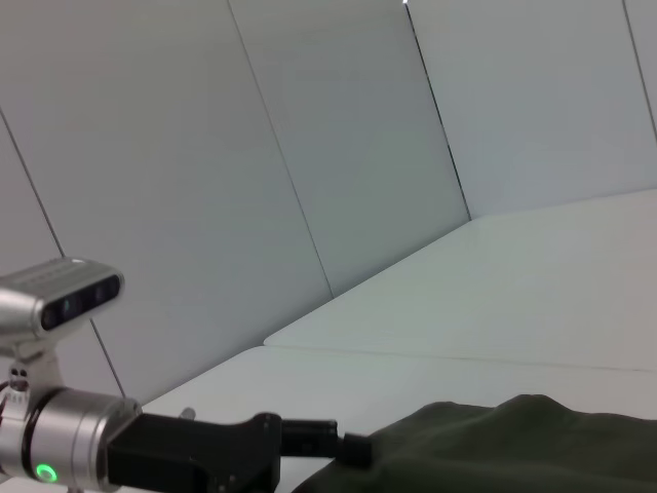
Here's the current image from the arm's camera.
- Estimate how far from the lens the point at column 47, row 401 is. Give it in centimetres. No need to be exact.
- Approximately 41cm
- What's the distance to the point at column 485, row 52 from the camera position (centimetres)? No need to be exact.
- Approximately 116cm
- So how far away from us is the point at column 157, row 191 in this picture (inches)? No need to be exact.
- Approximately 37in
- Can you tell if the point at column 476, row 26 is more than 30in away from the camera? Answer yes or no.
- Yes
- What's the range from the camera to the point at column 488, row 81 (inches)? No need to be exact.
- Approximately 47in
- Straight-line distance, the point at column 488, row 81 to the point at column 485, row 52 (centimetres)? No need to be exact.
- Approximately 5cm
